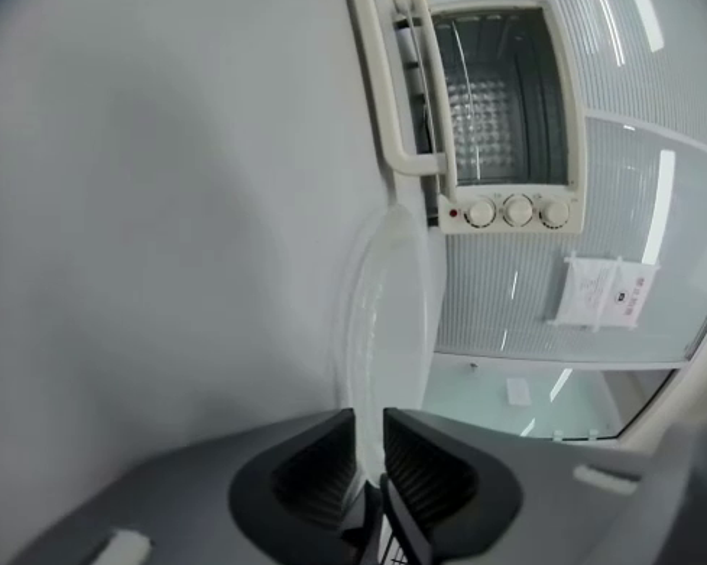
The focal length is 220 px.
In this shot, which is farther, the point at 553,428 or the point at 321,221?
the point at 553,428

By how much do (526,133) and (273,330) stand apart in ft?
2.00

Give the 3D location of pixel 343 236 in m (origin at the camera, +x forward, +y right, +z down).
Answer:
(0.117, -0.006, -0.025)

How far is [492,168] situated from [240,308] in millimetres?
624

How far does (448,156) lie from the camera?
13.9 centimetres

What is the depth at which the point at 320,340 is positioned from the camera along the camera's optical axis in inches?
3.86

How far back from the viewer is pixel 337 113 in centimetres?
10.8

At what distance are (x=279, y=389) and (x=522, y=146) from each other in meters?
0.66

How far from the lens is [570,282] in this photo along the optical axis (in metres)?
0.63

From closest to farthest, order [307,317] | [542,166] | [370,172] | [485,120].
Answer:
[307,317] < [370,172] < [542,166] < [485,120]

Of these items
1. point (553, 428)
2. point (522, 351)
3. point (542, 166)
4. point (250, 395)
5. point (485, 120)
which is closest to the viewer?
point (250, 395)

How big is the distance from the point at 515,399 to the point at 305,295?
212.6cm

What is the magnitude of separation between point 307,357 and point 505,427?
196.9 centimetres

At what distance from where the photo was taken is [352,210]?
0.411ft

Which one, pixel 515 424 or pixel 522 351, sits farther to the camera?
pixel 515 424

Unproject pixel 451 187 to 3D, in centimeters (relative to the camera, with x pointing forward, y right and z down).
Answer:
(14.8, 7.2, -7.3)

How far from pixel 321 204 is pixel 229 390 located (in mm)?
84

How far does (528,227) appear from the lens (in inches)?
11.35

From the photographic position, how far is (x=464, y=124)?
0.44 meters

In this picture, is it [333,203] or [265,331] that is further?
[333,203]

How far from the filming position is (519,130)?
387 millimetres

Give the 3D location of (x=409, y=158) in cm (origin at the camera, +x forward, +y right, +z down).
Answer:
(14.9, 4.0, -9.3)

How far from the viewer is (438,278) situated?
1.778 feet
